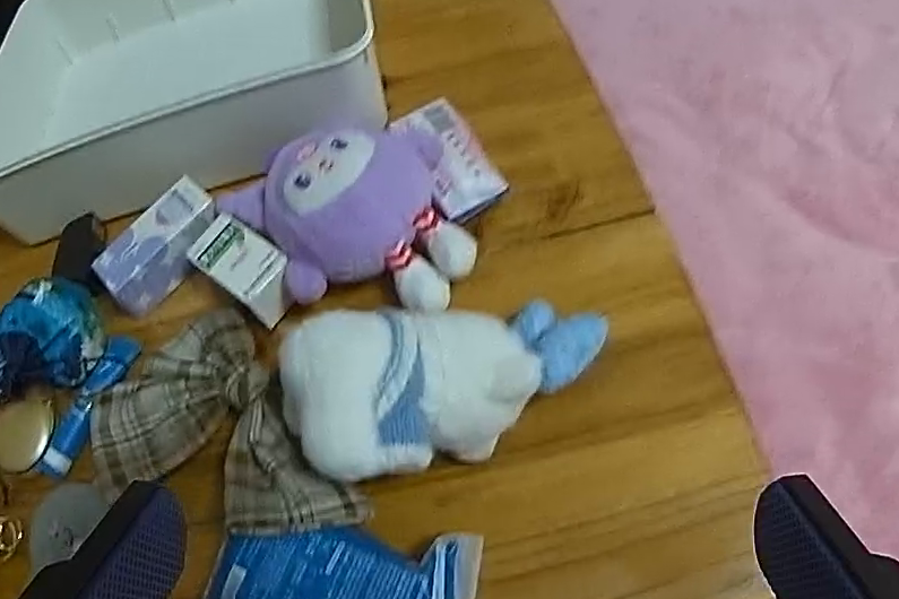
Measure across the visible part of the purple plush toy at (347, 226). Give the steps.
Actual span ≈ 8.2 cm
Endpoints: (345, 282), (351, 128)
Span in pixels = √((351 − 345)² + (282 − 128)²) = 154 px
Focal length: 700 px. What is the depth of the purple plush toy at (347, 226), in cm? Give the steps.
Distance = focal length × actual span ÷ span in pixels = 700 × 8.2 ÷ 154 = 37.3 cm
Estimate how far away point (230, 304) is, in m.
0.40
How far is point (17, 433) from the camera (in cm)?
35.0
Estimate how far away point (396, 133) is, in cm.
38.1
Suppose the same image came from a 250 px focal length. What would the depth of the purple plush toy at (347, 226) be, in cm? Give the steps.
Distance = focal length × actual span ÷ span in pixels = 250 × 8.2 ÷ 154 = 13.3 cm
